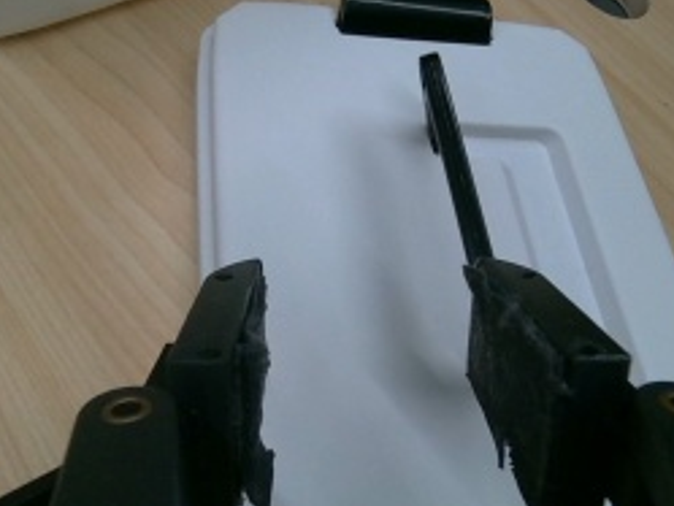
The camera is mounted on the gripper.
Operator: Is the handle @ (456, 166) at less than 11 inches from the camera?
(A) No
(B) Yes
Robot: (B)
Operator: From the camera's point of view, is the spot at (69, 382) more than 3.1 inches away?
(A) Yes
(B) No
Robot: (A)
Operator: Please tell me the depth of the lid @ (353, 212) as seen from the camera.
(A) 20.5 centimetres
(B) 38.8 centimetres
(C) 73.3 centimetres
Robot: (A)
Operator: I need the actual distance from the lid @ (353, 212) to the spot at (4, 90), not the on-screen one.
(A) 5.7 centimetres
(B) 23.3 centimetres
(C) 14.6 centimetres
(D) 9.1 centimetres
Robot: (C)
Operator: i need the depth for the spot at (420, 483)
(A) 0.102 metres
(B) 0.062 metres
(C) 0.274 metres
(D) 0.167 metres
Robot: (D)
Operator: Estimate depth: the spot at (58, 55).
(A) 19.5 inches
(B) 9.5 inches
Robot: (B)
